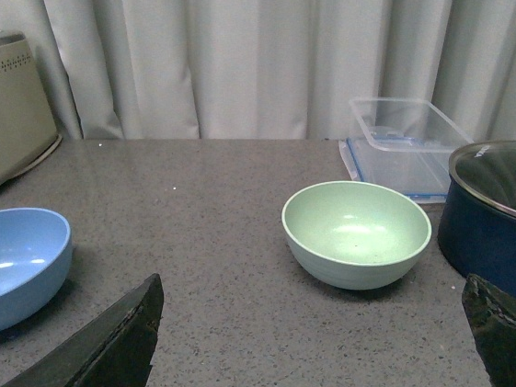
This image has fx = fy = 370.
Q1. to reach the blue bowl at (27, 247) do the jaws go right?
A1. Nope

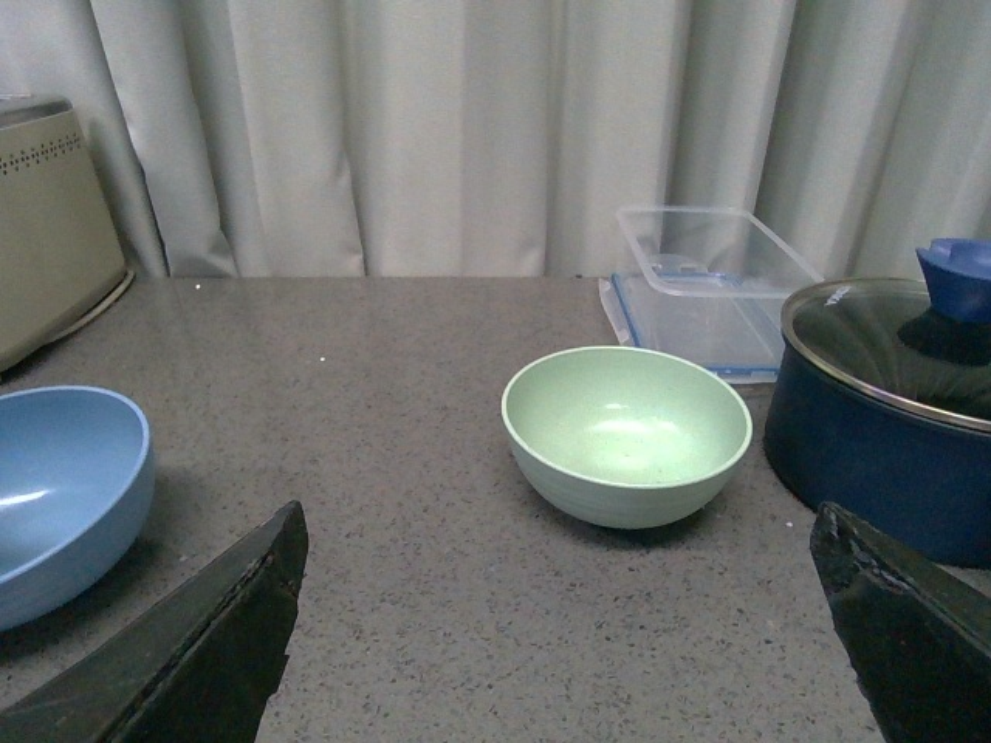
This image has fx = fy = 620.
Q2. to reach the green bowl at (627, 437) do the jaws go right?
A2. Yep

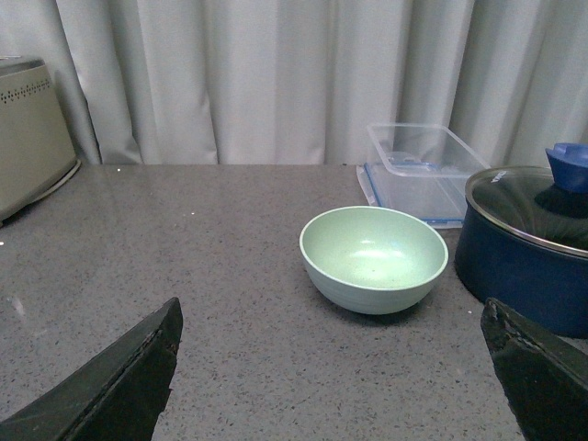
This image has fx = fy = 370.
Q3. to reach the green bowl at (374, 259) do the jaws go right?
A3. Yep

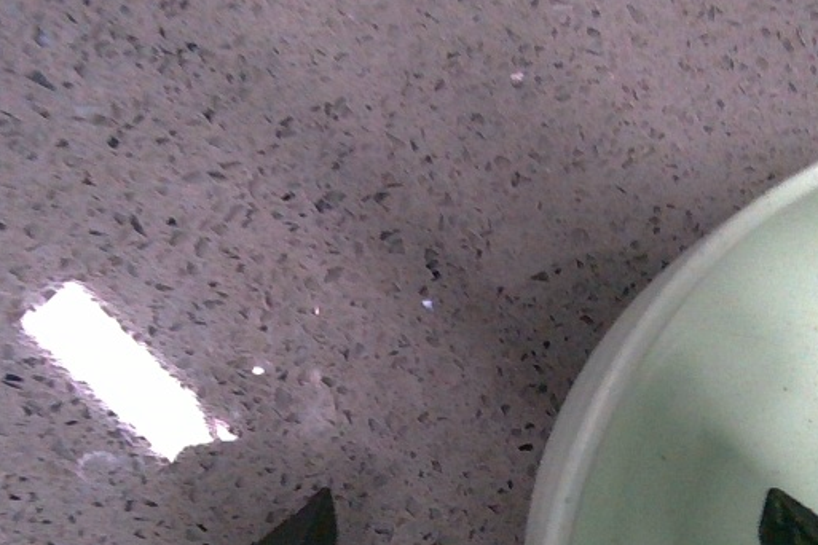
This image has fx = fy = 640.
Q4. to reach the green bowl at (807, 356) do the jaws go right?
A4. Yep

